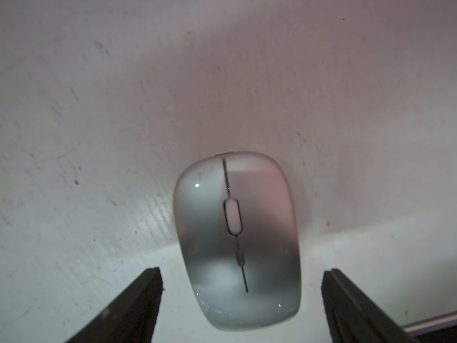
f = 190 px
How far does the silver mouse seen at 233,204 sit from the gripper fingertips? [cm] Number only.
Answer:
3.7
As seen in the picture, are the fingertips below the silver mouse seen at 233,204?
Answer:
yes
